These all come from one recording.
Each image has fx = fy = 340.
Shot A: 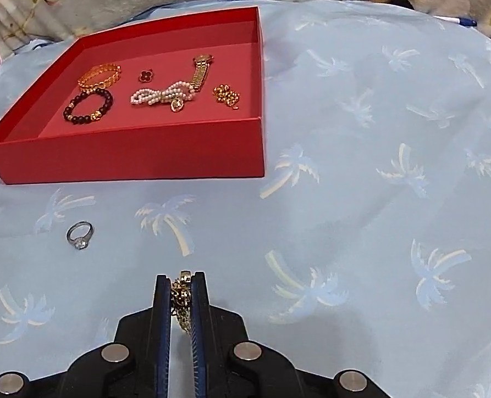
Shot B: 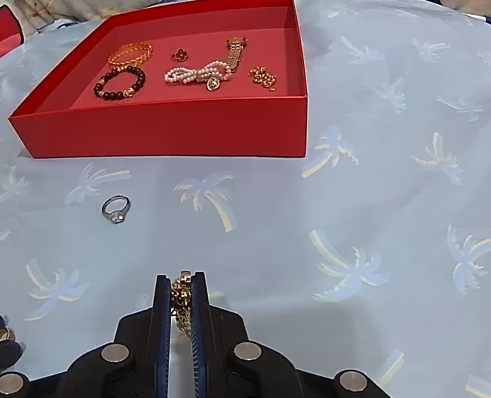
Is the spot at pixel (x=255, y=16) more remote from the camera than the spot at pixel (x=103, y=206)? Yes.
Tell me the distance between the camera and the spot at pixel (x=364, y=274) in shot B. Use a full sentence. The spot at pixel (x=364, y=274) in shot B is at a depth of 171mm.
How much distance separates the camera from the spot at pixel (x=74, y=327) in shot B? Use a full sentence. The estimated depth of the spot at pixel (x=74, y=327) in shot B from the camera is 157mm.
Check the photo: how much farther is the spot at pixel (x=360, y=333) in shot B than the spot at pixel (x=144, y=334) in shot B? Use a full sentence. Along the optical axis, the spot at pixel (x=360, y=333) in shot B lies beyond the spot at pixel (x=144, y=334) in shot B by 70mm.
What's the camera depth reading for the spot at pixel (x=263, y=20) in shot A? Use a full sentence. The range from the camera to the spot at pixel (x=263, y=20) in shot A is 401mm.
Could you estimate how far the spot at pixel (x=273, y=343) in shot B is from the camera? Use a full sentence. The distance between the lens and the spot at pixel (x=273, y=343) in shot B is 150mm.
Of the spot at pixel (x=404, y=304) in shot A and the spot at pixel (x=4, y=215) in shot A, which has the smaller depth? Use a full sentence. For the spot at pixel (x=404, y=304) in shot A versus the spot at pixel (x=4, y=215) in shot A, closer to the camera is the spot at pixel (x=404, y=304) in shot A.
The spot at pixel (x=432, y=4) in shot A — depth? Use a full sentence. From the look of it, the spot at pixel (x=432, y=4) in shot A is 404mm from the camera.
